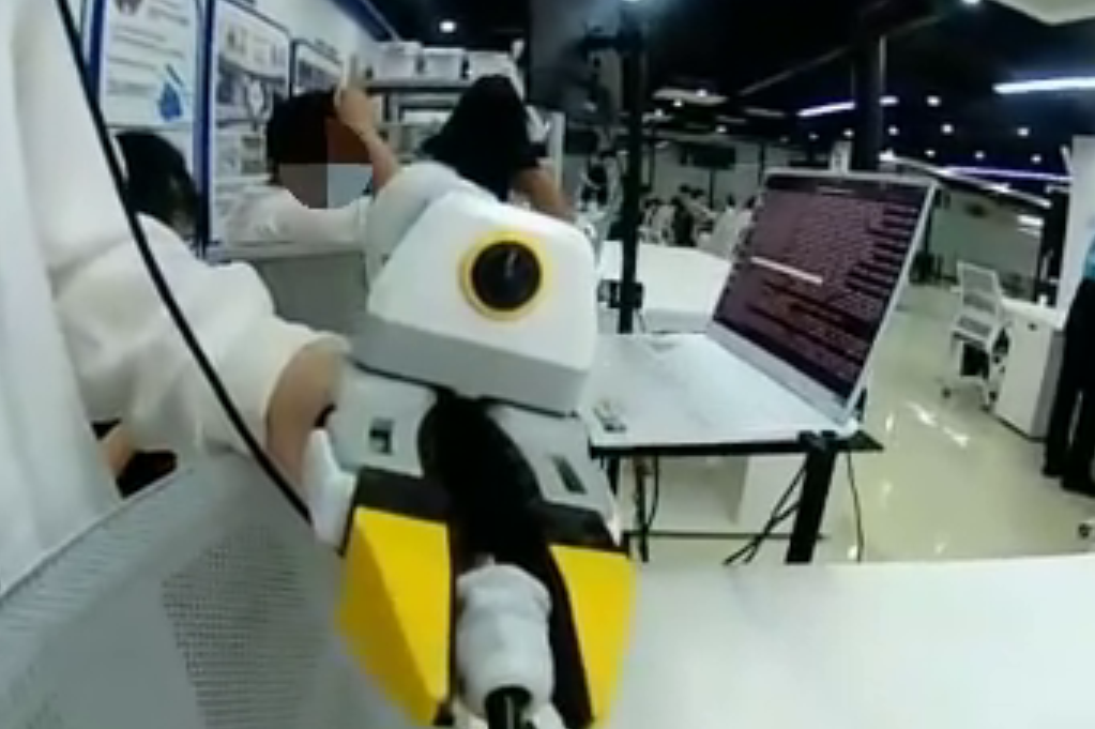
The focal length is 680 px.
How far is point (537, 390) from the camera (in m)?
0.23
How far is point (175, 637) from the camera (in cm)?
24.5
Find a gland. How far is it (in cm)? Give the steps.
Pixel: (505, 618)
Edges: (453, 656), (548, 644)
Size in pixels = √((548 - 453)² + (656 - 644)²) = 96 px
Actual size ≈ 1.9 cm
Depth = focal length × actual size / size in pixels = 680 × 1.9 / 96 = 13.5 cm
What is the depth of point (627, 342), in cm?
83.4
